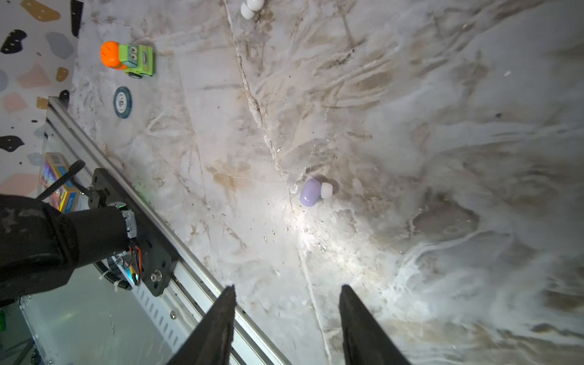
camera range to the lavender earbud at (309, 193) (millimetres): 162
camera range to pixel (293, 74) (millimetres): 174
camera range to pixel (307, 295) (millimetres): 183
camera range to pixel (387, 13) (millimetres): 142
